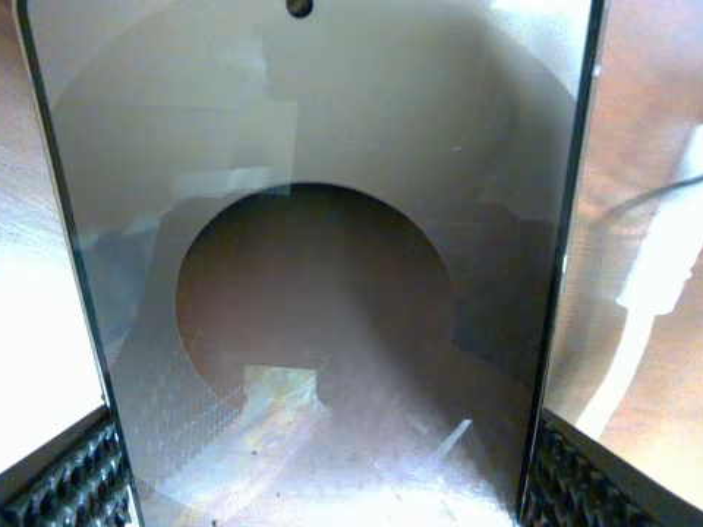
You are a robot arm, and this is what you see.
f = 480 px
Between the point at <5, 401> and the point at <683, 343>, the one closer to the camera is the point at <5, 401>.
In camera coordinates, the point at <368, 318> has a depth of 80 millimetres.
The camera is separated from the point at <549, 281> by 78 millimetres.
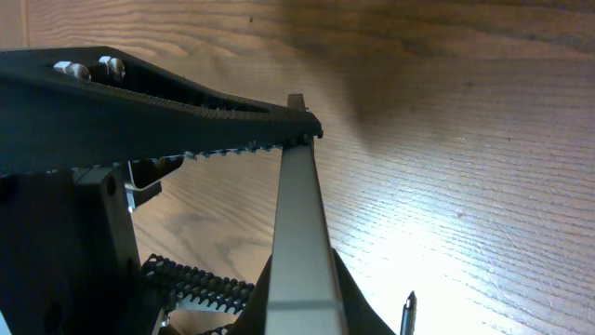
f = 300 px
Between the point at <330, 184> and the point at <99, 227>, the one closer to the camera is the point at <99, 227>.
In camera coordinates, the point at <487, 305> has a depth of 202 millimetres.
The camera is separated from the point at <111, 77> by 91 millimetres.
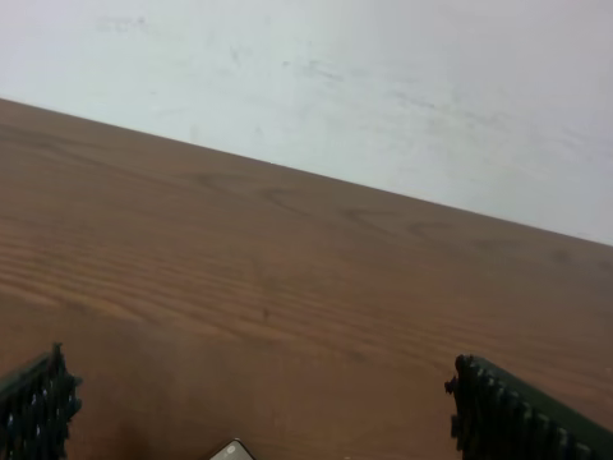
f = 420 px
In camera coordinates, the point at <438, 182> has a depth of 664 millimetres.
The camera is separated from the point at <535, 76> by 589 millimetres.
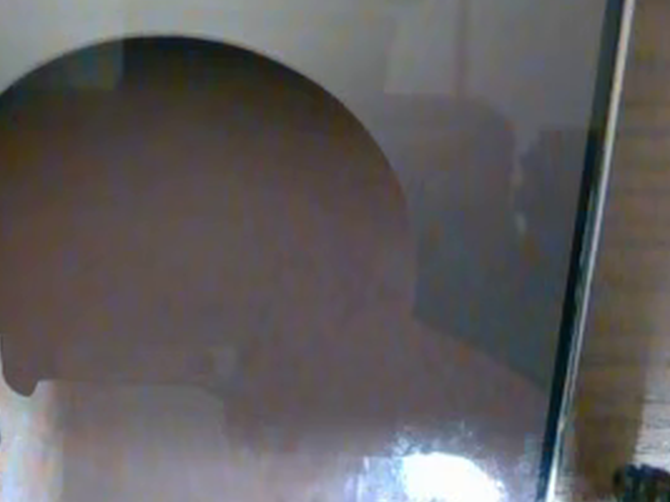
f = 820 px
In camera coordinates, the point at <3, 111> has a depth of 69 millimetres.
The camera is separated from the point at <548, 269> by 84 millimetres.
